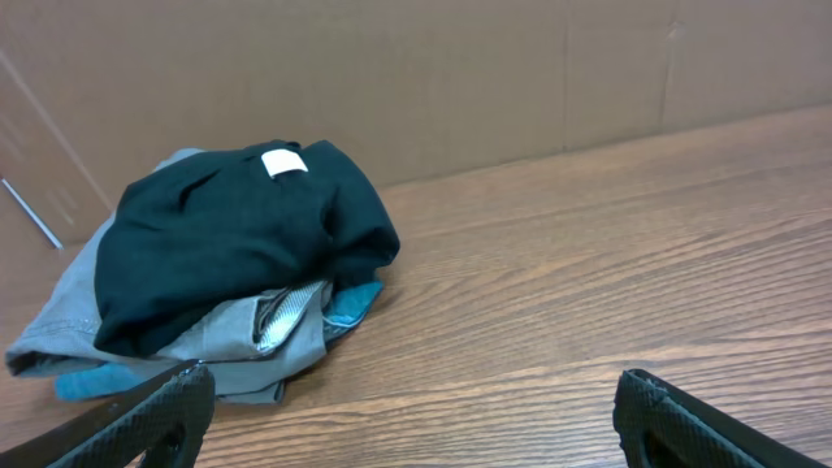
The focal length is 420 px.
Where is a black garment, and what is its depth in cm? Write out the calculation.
Pixel: (224, 233)
Edges: (95, 281), (372, 187)
Apparent size = sqrt((372 - 95)^2 + (281 - 187)^2) = 293 px
Real size: about 21.2 cm
Depth = focal length * real size / apparent size = 420 * 21.2 / 293 = 30.4 cm
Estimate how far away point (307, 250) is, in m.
0.286
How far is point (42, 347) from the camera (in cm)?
28.2
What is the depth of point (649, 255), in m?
0.381
